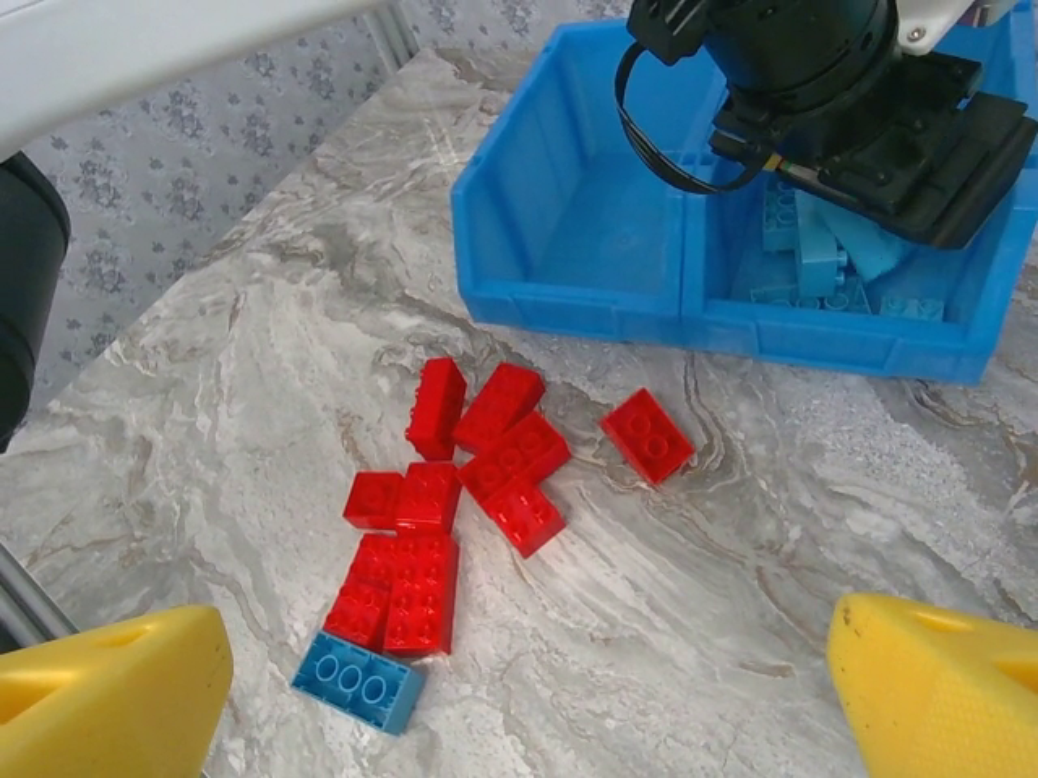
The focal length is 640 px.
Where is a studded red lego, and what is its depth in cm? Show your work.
Pixel: (639, 425)
Edge pixels: (622, 405), (675, 471)
Apparent size = sqrt((675 - 622)^2 + (471 - 405)^2) = 85 px
Real size: about 4.9 cm
Depth = focal length * real size / apparent size = 640 * 4.9 / 85 = 36.9 cm
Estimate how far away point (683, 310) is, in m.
0.35
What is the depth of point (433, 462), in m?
0.43
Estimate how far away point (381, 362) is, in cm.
49.5
